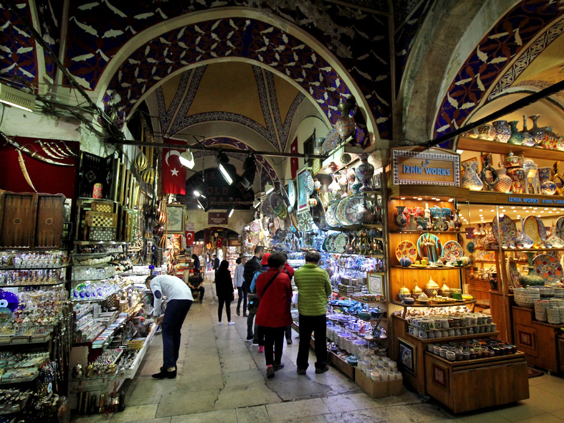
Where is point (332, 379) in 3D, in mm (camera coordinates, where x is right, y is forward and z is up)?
(594, 3647, -1982)

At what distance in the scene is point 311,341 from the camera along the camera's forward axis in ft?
15.6

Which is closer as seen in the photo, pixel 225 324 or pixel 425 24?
pixel 425 24

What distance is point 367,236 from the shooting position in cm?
423

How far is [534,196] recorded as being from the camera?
4788 millimetres

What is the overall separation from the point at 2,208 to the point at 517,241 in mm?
6334

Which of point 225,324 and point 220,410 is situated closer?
point 220,410

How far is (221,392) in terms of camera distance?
3.35 m

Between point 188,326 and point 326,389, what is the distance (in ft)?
12.3

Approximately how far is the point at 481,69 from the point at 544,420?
12.4ft

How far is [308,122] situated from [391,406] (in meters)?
5.38

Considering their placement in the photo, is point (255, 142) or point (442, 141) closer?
point (442, 141)

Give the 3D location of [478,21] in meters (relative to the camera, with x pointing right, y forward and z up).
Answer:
(2.23, 3.48, 2.15)

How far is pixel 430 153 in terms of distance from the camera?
157 inches

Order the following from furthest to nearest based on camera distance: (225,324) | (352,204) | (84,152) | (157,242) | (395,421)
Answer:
(157,242) → (225,324) → (352,204) → (84,152) → (395,421)

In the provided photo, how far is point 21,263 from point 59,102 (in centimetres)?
168

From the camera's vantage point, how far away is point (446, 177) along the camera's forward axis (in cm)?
397

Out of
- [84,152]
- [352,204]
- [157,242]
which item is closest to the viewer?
[84,152]

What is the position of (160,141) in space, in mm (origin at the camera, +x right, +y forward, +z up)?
(-2884, 7414, 1665)

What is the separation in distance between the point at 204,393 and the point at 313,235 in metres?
3.61

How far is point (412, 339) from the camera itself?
3.41 meters

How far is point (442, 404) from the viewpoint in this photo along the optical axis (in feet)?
9.92

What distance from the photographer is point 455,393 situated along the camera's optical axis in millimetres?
2825
